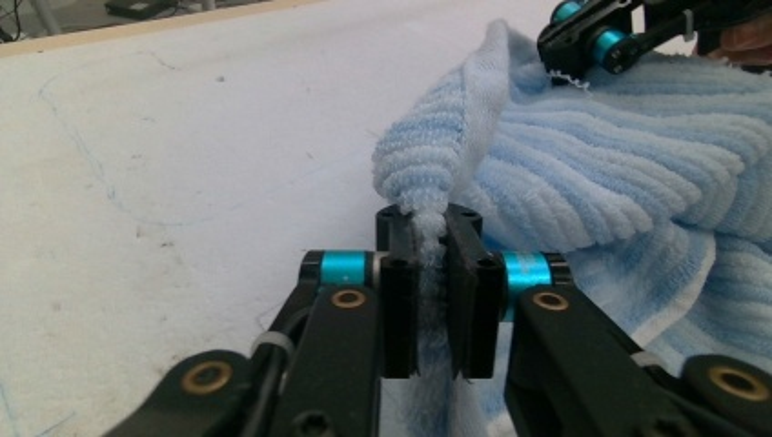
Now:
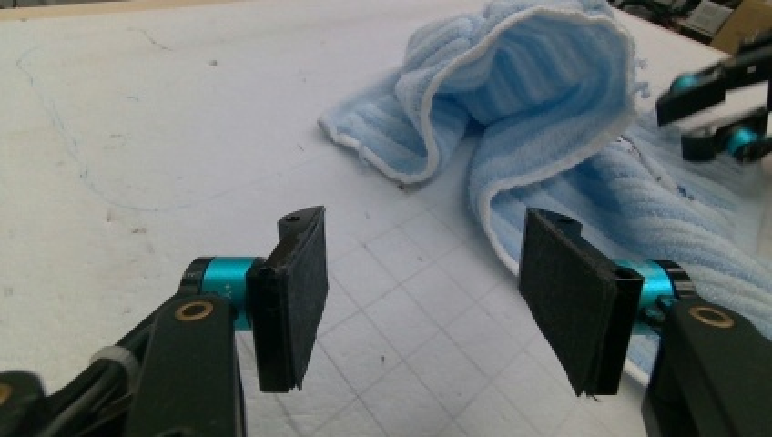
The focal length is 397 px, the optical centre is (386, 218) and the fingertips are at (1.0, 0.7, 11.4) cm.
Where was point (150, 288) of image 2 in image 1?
[182, 297]
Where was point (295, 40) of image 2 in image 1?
[297, 51]
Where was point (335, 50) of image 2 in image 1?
[336, 57]
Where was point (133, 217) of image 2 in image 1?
[160, 232]
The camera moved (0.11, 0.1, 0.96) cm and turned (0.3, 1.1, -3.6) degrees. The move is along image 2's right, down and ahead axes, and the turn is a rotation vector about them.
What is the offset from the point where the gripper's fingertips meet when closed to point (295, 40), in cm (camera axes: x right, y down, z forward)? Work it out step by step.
In image 1: (297, 51)
Lens distortion: small
Corrected for the turn = (297, 51) rotated by (-0.3, -1.1, 3.6) degrees = (300, 47)
Disparity in y = 47 − 40 = 7 px, too small to triangulate
Depth by eye ≈ 29.4 cm
Right of the camera = (x − centre x) × depth ÷ focal length = (295 − 386) × 29.4 ÷ 397 = -6.7 cm
Down from the camera = (y − centre y) × depth ÷ focal length = (40 − 218) × 29.4 ÷ 397 = -13.2 cm
From the fingertips = (right, down, depth) − fingertips = (-6.7, -13.2, 29.4) − (1.0, 0.7, 11.4) = (-7.7, -13.9, 18.0) cm
Is that point where the fingertips would close? no
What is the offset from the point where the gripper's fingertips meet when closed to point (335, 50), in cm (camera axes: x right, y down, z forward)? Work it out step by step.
In image 1: (336, 57)
Lens distortion: small
Corrected for the turn = (336, 57) rotated by (-0.3, -1.1, 3.6) degrees = (339, 56)
Disparity in y = 56 − 50 = 6 px, too small to triangulate
Depth by eye ≈ 29.6 cm
Right of the camera ≈ -3.8 cm
Down from the camera ≈ -12.7 cm
From the fingertips = (right, down, depth) − fingertips = (-3.8, -12.7, 29.6) − (1.0, 0.7, 11.4) = (-4.8, -13.4, 18.2) cm
Is that point where the fingertips would close? no
